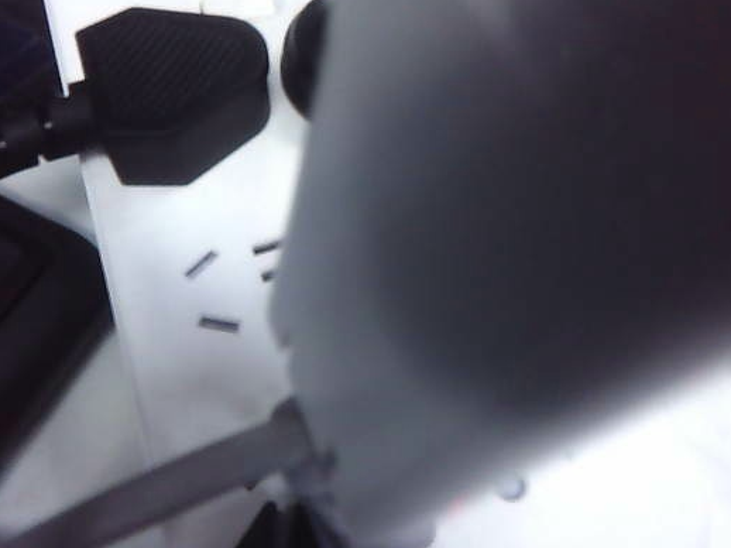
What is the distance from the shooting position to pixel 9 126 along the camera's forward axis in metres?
0.122

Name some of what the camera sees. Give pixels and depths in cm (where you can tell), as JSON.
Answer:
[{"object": "charger", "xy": [518, 198]}, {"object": "socket", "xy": [181, 218], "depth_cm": 13.2}]

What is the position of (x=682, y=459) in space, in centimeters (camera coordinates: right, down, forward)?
(5.7, 3.3, 11.8)

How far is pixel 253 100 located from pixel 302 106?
13 millimetres

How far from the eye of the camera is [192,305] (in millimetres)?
124

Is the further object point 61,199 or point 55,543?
point 61,199

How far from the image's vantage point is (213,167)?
0.451 feet

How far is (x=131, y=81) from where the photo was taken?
0.402ft

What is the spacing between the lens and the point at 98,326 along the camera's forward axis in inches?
5.58

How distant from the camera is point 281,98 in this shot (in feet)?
0.480

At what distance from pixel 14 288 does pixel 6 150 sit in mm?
28

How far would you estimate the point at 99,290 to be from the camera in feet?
0.456

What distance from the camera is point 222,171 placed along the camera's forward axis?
13.7 cm

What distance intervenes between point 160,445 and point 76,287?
4.5 cm

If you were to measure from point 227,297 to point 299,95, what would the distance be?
0.048 meters

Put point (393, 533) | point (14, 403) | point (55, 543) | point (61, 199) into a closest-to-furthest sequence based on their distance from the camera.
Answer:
1. point (55, 543)
2. point (393, 533)
3. point (14, 403)
4. point (61, 199)

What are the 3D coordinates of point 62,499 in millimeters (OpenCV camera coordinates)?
(-64, 48, 136)

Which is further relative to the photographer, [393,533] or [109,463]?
[109,463]
